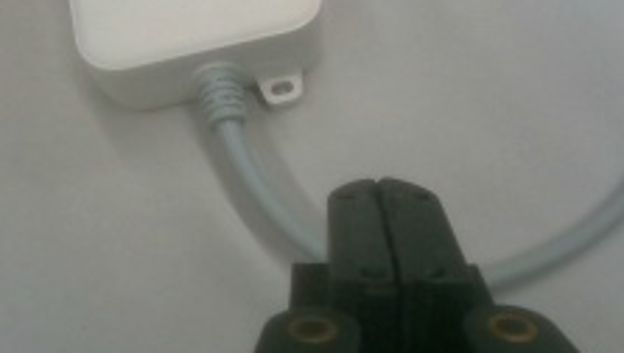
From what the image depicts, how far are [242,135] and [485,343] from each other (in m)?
0.116

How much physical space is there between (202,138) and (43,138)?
5.0cm

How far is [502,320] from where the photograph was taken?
7.3 cm

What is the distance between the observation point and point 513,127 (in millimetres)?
192

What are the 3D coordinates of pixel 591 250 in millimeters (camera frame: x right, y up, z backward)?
(84, -22, -180)

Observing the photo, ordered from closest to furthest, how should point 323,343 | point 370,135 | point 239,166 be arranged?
point 323,343, point 239,166, point 370,135

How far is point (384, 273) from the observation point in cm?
8.3

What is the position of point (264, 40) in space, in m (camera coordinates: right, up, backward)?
(-0.013, 0.038, -0.171)

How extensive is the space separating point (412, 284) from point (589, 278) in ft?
0.395

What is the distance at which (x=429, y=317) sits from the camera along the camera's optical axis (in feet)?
0.261

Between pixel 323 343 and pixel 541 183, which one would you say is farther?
pixel 541 183

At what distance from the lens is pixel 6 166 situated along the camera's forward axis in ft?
0.620

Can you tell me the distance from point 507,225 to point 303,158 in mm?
65

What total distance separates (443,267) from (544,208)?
0.373 ft

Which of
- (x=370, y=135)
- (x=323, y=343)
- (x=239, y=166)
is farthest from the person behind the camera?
(x=370, y=135)

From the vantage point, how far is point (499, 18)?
0.204 metres

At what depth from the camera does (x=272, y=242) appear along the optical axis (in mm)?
182

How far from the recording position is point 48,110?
0.638 feet

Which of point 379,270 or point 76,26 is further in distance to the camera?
point 76,26

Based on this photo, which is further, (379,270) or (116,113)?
(116,113)

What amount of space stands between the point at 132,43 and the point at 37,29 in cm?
5.5

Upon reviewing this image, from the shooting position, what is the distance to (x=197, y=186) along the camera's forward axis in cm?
18.7

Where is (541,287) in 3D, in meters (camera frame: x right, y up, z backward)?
(0.067, -0.033, -0.177)
